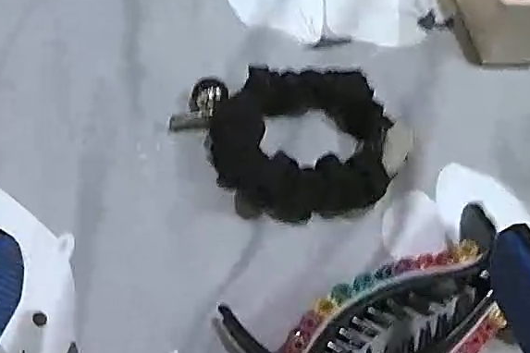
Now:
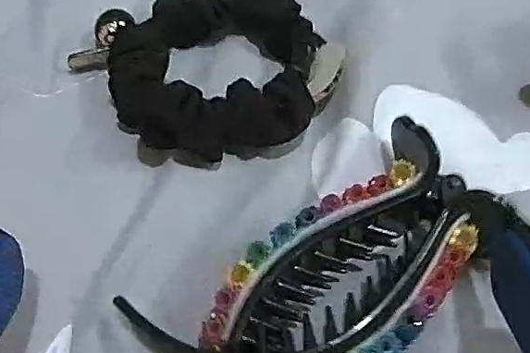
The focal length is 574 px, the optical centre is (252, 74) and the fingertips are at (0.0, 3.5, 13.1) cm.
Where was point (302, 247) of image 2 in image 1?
[378, 295]
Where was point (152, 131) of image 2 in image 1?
[253, 192]
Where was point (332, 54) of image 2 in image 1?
[401, 137]
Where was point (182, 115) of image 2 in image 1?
[284, 183]
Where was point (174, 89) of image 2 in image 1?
[277, 161]
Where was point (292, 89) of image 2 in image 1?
[370, 164]
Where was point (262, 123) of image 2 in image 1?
[346, 192]
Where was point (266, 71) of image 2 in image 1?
[345, 145]
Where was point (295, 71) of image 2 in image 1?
[372, 149]
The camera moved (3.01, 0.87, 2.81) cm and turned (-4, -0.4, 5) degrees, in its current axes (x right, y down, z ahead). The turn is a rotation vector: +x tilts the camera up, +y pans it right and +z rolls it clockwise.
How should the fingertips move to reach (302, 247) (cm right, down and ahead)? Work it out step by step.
Same point in image 1: (378, 295)
Lens distortion: too large to triangulate
Depth ≈ 11.4 cm
Right of the camera ≈ 1.0 cm
Down from the camera ≈ 3.6 cm
From the fingertips = (right, down, depth) - fingertips = (1.0, 3.6, 11.4) - (0.0, 3.5, 13.1) = (1.0, 0.1, -1.7) cm
Would closing now pinch that exact spot? yes
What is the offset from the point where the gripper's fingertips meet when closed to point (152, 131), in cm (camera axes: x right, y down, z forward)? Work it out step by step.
Same point in image 1: (253, 192)
Lens distortion: small
Without the rotation = (253, 192) rotated by (4, 0.4, -5) degrees = (265, 150)
Shift in x = 265 - 152 = 113 px
Pixels from centre = 265 - 252 = 13 px
Depth = (focal length · move right - pixels from centre · move ahead) / shift = (574 · 3.01 - 13 · 2.81) / 113 = (1727.74 - 36.53) / 113 = 1691.21 / 113 = 15.0 cm
Right of the camera = (x - centre x) · depth / focal length = (152 - 252) · 15.0 / 574 = -2.6 cm
Down from the camera = (y - centre y) · depth / focal length = (131 - 74) · 15.0 / 574 = 1.5 cm
From the fingertips = (right, down, depth) - fingertips = (-2.6, 1.5, 15.0) - (0.0, 3.5, 13.1) = (-2.6, -2.0, 1.9) cm
Would closing now pinch that exact spot? no
